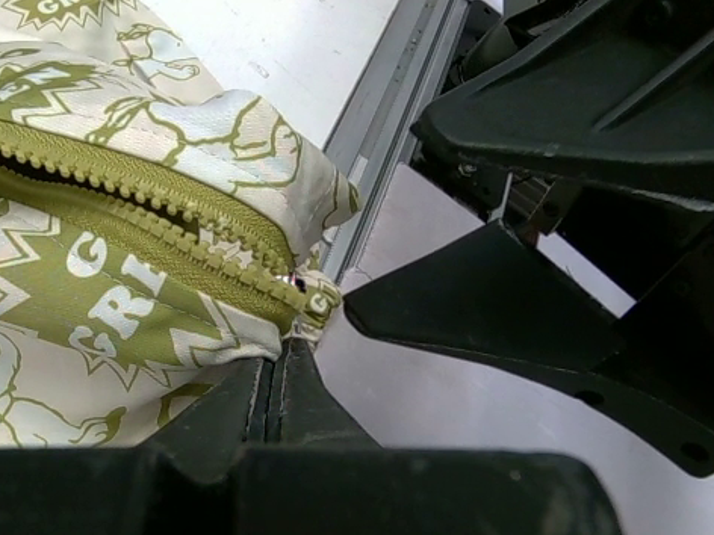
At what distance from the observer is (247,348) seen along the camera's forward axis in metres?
0.124

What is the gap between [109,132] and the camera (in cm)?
12.4

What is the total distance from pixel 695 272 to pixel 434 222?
0.729 feet

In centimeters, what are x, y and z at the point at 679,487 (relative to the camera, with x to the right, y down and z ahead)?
(21.7, 14.9, 41.5)

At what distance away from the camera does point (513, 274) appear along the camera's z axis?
0.192 metres

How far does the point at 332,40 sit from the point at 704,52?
1.027ft

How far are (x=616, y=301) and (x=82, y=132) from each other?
410mm

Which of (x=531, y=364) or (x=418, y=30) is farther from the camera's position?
(x=418, y=30)

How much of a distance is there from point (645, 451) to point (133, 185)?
401 millimetres

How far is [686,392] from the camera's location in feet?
0.587

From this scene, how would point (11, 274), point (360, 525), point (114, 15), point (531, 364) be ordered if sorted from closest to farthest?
point (360, 525), point (11, 274), point (531, 364), point (114, 15)

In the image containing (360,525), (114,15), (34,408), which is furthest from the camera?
(114,15)

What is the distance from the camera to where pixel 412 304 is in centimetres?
17.5

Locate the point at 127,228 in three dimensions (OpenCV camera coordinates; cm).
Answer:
(-4.8, -0.8, 12.1)

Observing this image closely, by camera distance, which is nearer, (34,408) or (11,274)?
(11,274)

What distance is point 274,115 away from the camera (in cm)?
13.8

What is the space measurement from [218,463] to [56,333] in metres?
0.068

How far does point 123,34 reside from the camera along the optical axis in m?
0.316

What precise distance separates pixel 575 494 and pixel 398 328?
134mm

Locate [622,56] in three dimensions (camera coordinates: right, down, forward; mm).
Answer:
(59, -47, 140)

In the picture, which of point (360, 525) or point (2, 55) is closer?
point (360, 525)

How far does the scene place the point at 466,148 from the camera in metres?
0.118

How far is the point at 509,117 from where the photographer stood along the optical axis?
123 mm
